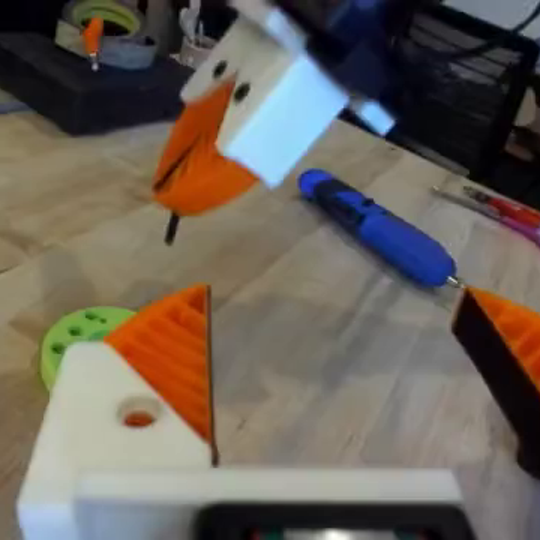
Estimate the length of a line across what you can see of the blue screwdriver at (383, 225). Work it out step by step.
Real size: about 4.5 cm
Edge pixels: (369, 248), (392, 213)
Size in the image = sqrt((392 - 369)^2 + (248 - 213)^2) = 42 px
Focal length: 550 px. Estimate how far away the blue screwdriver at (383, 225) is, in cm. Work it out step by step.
Depth = focal length * real size / size in the image = 550 * 4.5 / 42 = 58.9 cm
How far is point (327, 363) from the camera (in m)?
0.43
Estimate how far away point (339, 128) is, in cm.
93.6
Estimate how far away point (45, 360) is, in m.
0.34
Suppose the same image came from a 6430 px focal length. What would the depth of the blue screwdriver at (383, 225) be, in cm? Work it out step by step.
Depth = focal length * real size / size in the image = 6430 * 4.5 / 42 = 688.9 cm
